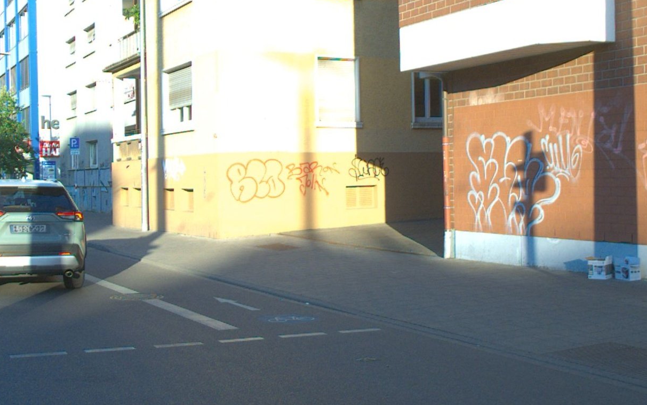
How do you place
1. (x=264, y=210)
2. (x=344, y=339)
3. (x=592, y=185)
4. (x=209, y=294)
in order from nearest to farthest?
1. (x=344, y=339)
2. (x=209, y=294)
3. (x=592, y=185)
4. (x=264, y=210)

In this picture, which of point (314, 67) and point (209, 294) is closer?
point (209, 294)

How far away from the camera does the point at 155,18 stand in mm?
26143

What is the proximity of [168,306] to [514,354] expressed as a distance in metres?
4.77

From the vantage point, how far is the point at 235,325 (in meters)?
9.53

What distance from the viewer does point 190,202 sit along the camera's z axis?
80.1ft

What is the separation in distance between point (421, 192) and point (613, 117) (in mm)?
12066

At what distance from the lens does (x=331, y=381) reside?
687 centimetres

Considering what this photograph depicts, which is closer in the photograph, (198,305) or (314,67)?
(198,305)

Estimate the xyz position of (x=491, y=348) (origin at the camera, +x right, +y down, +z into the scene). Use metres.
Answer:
(1.58, 1.31, 8.28)

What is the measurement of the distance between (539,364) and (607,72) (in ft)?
21.6

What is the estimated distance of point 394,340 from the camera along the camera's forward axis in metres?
8.66

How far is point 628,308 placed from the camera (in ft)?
33.0

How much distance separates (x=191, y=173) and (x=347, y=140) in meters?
4.40

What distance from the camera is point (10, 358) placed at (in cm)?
750

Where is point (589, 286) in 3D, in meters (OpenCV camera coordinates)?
(3.51, 1.05, 11.68)

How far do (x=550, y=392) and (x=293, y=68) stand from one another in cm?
1706

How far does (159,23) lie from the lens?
25752mm

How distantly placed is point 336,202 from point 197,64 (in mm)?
5206

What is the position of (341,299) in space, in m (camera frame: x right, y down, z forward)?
(0.23, 1.22, 11.46)

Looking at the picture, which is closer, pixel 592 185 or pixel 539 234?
pixel 592 185

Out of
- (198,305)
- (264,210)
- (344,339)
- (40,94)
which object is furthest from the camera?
(40,94)

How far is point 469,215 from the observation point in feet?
51.6
